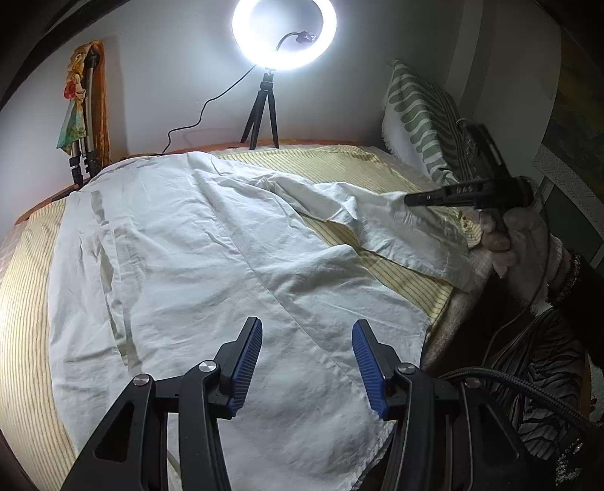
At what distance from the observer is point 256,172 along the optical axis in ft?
1.307

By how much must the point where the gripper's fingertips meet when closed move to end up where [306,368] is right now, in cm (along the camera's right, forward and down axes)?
(0.2, 3.9, 5.1)

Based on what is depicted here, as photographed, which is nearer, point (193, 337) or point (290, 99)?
point (193, 337)

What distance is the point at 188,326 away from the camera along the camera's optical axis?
17.1 centimetres

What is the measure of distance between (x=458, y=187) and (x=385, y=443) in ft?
0.875

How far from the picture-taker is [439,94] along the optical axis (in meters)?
0.752

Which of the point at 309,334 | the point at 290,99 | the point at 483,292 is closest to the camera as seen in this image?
the point at 309,334

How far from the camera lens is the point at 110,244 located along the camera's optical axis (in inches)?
7.64

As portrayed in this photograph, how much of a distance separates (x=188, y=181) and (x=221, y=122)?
267 mm

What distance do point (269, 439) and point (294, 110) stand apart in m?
0.741

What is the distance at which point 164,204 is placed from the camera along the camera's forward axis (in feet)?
0.938

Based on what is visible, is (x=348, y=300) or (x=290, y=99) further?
(x=290, y=99)

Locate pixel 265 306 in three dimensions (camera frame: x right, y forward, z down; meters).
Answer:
(-0.034, 0.202, 0.042)

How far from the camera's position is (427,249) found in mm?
307

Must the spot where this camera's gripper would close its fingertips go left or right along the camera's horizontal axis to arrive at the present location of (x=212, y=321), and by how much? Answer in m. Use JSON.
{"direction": "left", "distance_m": 0.077}

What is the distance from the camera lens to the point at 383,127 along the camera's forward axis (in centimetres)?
75.8

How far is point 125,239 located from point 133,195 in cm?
11.6

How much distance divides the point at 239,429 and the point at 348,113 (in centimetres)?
88.1

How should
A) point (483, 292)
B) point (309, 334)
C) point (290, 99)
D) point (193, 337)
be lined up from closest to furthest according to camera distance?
point (193, 337) < point (309, 334) < point (483, 292) < point (290, 99)

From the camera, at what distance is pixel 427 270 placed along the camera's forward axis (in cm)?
28.2

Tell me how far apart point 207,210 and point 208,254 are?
0.087 metres

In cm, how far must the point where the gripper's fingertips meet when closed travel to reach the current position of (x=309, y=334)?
6.7

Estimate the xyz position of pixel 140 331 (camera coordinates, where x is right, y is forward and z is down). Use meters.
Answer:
(-0.138, 0.152, 0.060)

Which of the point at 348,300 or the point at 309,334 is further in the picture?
the point at 348,300

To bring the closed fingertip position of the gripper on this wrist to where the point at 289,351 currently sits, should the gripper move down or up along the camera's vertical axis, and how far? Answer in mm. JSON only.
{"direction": "down", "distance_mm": 39}

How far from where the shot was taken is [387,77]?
648mm

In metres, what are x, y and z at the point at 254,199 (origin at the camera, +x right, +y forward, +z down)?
(-0.069, 0.314, -0.085)
